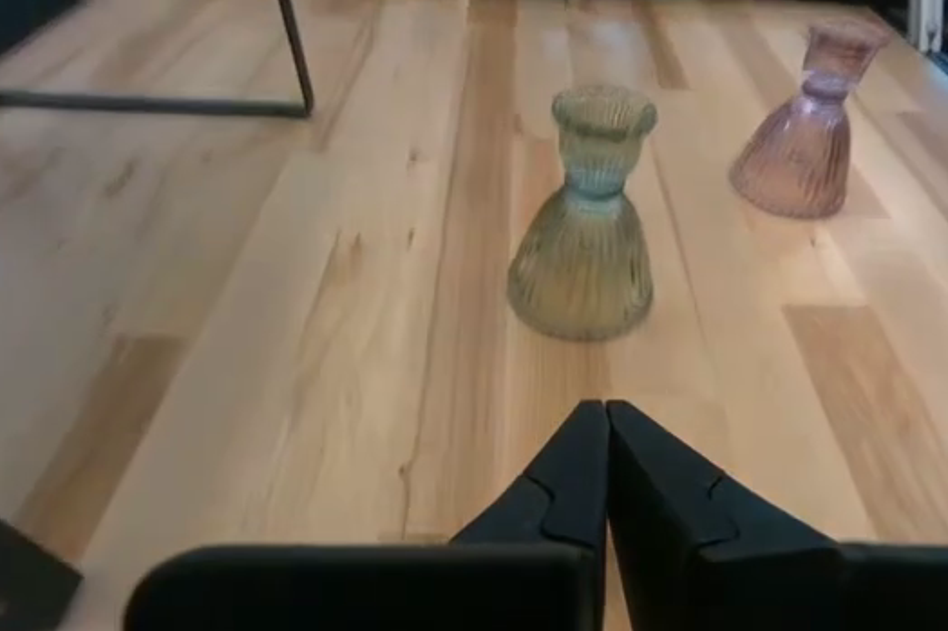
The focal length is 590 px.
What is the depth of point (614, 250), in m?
0.26
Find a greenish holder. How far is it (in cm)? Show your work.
Position in the image: (585, 223)
Opposite edges: (578, 340), (583, 86)
Apparent span = sqrt((583 - 578)^2 + (340 - 86)^2) = 254 px
Real span ≈ 10.8 cm
Depth = focal length * real span / apparent span = 590 * 10.8 / 254 = 25.1 cm
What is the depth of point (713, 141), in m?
0.41
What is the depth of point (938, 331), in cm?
29.0
